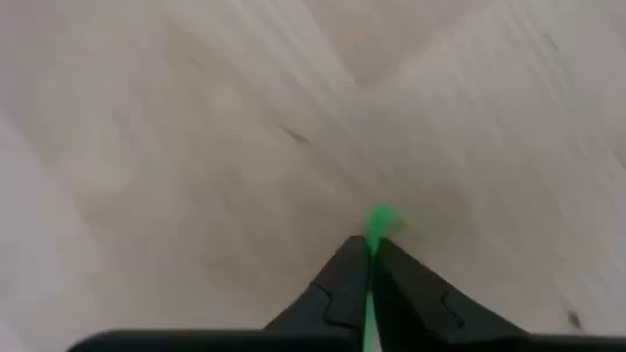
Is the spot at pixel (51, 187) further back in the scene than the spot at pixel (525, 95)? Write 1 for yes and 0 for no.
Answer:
1
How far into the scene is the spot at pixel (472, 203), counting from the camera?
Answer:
about 10.6 centimeters
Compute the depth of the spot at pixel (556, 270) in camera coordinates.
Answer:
about 10.5 centimeters
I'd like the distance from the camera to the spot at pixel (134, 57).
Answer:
about 11.6 centimeters
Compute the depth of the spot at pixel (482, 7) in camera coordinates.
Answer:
about 10.1 centimeters
